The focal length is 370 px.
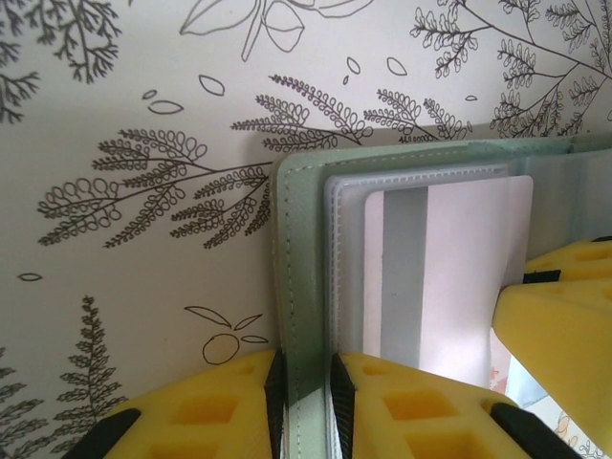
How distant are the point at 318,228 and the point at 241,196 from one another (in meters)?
0.019

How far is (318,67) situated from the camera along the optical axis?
8.5 centimetres

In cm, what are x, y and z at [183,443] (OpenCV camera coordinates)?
(-2.0, 3.3, 5.7)

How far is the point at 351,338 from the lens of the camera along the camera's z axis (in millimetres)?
91

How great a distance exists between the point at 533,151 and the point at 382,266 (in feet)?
0.236

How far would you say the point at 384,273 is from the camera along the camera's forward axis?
3.58 inches

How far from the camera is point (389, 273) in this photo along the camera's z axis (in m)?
0.092

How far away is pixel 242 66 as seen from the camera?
0.077 m

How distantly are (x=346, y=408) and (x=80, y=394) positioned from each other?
0.178 ft

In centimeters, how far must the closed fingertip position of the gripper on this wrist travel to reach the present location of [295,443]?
2.1

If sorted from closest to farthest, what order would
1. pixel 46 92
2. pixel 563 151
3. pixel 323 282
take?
pixel 46 92 → pixel 323 282 → pixel 563 151

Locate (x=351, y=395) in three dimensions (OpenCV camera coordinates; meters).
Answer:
(0.008, 0.032, 0.071)

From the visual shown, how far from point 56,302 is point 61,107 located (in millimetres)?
36

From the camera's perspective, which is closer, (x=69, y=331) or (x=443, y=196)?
(x=69, y=331)

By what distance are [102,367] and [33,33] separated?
6.2 centimetres

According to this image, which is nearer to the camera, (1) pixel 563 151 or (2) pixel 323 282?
(2) pixel 323 282

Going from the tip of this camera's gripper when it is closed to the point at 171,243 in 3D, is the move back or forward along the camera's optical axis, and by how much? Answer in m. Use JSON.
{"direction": "back", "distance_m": 0.017}

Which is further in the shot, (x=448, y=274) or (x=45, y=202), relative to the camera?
(x=448, y=274)

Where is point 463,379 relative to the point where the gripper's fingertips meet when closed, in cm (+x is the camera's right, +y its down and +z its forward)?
(4.5, 1.1, 2.0)

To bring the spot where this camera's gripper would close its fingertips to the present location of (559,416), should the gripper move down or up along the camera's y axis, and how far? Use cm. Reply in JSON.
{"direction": "down", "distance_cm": 5.4}

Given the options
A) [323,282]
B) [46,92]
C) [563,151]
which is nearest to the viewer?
[46,92]

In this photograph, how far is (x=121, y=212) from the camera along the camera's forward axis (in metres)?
0.072

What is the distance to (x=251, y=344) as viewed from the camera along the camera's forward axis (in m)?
0.091

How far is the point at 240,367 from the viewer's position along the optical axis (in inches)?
3.10

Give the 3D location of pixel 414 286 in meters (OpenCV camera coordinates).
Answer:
(0.027, 0.015, 0.096)

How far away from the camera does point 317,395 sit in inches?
3.69
